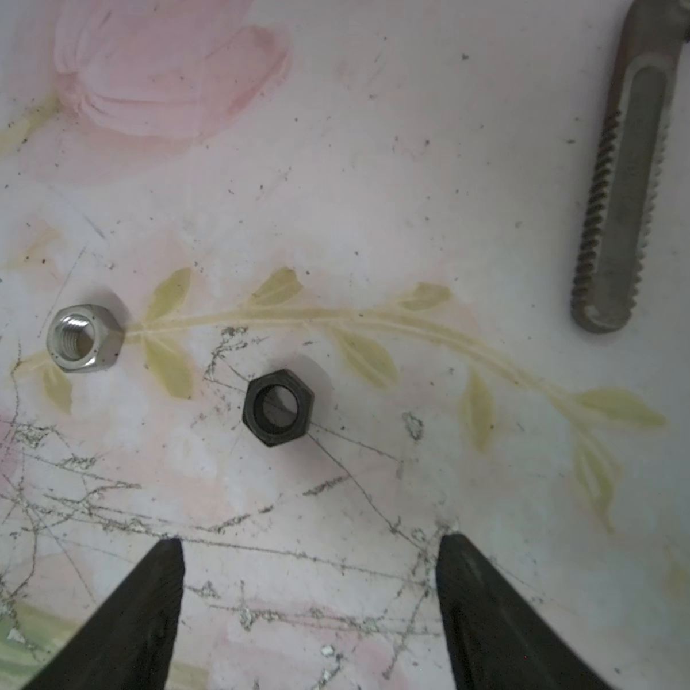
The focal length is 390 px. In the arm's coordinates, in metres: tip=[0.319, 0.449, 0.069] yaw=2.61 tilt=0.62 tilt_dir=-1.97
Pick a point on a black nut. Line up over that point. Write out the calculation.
Black nut: at (272, 432)
Going straight down, the gripper lands at: (320, 509)
Offset right in the picture ≈ -0.016 m
Offset up in the picture ≈ 0.027 m
Picture right, in the arm's axes = (cos(yaw), sin(yaw)) = (cos(2.61), sin(2.61)) = (-0.862, 0.507)
Picture up, in the arm's axes = (-sin(yaw), cos(yaw)) = (-0.507, -0.862)
Move = offset right × picture right + offset up × picture up = -0.016 × (-0.862, 0.507) + 0.027 × (-0.507, -0.862) = (0.000, -0.031) m
New position = tip + move = (0.319, 0.449) + (0.000, -0.031) = (0.319, 0.418) m
Distance to move = √(0.000² + (-0.031)²) = 0.031 m
Already lined up (within 0.02 m)? 0.031 ≥ 0.02, so no
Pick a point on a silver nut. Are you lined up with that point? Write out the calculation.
Silver nut: at (84, 332)
Going straight down, the gripper lands at: (320, 509)
Offset right in the picture ≈ -0.096 m
Offset up in the picture ≈ 0.062 m
Picture right, in the arm's axes = (cos(yaw), sin(yaw)) = (cos(2.61), sin(2.61)) = (-0.862, 0.507)
Picture up, in the arm's axes = (-sin(yaw), cos(yaw)) = (-0.507, -0.862)
Move = offset right × picture right + offset up × picture up = -0.096 × (-0.862, 0.507) + 0.062 × (-0.507, -0.862) = (0.051, -0.102) m
New position = tip + move = (0.319, 0.449) + (0.051, -0.102) = (0.370, 0.347) m
Distance to move = √(0.051² + (-0.102)²) = 0.114 m
Lined up (within 0.02 m)? 0.114 ≥ 0.02, so no
